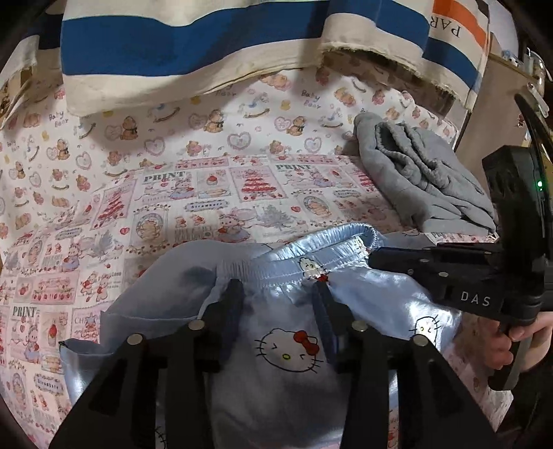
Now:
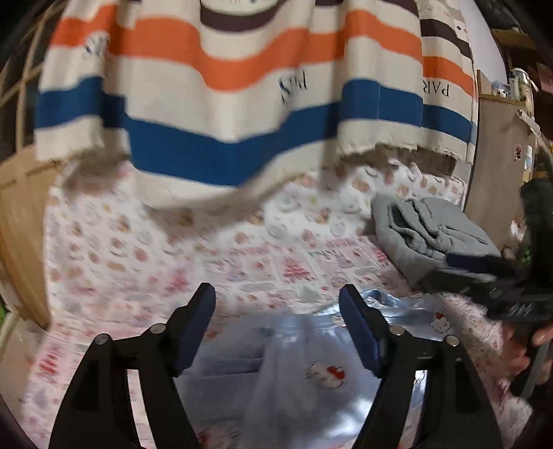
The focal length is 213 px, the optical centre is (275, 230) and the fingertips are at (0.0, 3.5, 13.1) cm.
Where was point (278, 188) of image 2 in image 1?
[242, 86]
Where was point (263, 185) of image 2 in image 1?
[222, 79]
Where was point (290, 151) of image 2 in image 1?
[261, 45]
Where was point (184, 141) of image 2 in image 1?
[122, 29]
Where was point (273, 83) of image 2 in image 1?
out of view
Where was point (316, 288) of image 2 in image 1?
[284, 208]
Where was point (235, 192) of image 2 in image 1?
[183, 84]
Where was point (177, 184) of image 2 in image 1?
[110, 83]
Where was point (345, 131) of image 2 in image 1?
[335, 23]
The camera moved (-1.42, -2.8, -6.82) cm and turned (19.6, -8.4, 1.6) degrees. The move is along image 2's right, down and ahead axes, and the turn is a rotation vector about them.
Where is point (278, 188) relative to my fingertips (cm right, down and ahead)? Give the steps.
In image 1: (242, 86)
Lens distortion: too large to triangulate
Depth by eye ≈ 36.2 cm
Right of the camera ≈ 0.5 cm
Down from the camera ≈ -7.3 cm
Offset = (right, down, depth) - fingertips = (0.5, -7.3, 36.2) - (0.0, 3.5, 13.1) = (0.5, -10.8, 23.1) cm
Would closing now pinch that exact spot? no
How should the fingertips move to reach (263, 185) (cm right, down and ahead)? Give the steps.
In image 1: (222, 79)
Lens distortion: too large to triangulate
Depth by eye ≈ 31.6 cm
Right of the camera = (x - centre x) * depth / focal length = (263 - 275) * 31.6 / 213 = -1.8 cm
Down from the camera = (y - centre y) * depth / focal length = (185 - 230) * 31.6 / 213 = -6.7 cm
Offset = (right, down, depth) - fingertips = (-1.8, -6.7, 31.6) - (0.0, 3.5, 13.1) = (-1.8, -10.2, 18.5) cm
Would closing now pinch that exact spot? no
